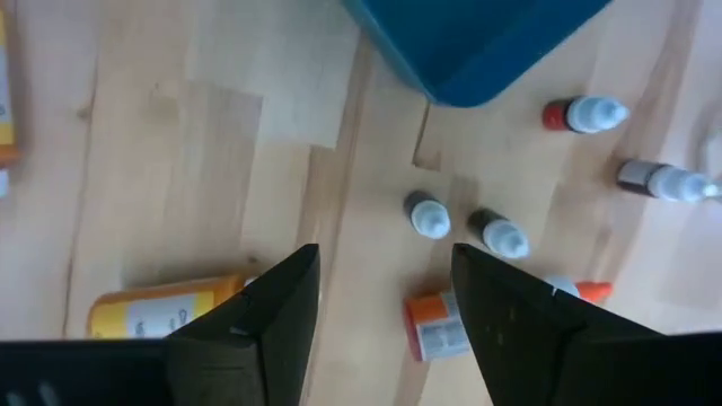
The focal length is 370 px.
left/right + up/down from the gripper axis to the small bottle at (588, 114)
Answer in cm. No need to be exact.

10 centimeters to the right, 3 centimeters up.

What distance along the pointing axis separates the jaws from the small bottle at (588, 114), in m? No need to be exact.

0.08 meters.

